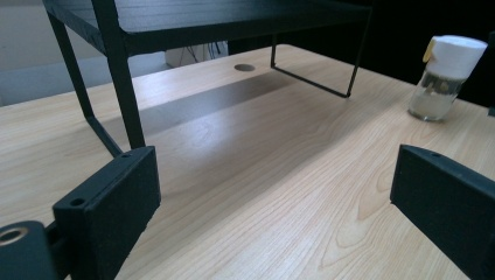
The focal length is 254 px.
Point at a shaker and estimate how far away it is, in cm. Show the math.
Pixel: (445, 80)
Endpoints: (426, 65), (461, 86)
Span in pixels = √((461 − 426)² + (86 − 65)²) = 41 px
Actual span ≈ 6.1 cm
Depth = focal length × actual span / span in pixels = 254 × 6.1 / 41 = 37.8 cm
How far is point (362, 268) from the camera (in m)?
0.21
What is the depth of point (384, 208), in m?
0.27
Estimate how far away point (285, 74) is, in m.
0.59
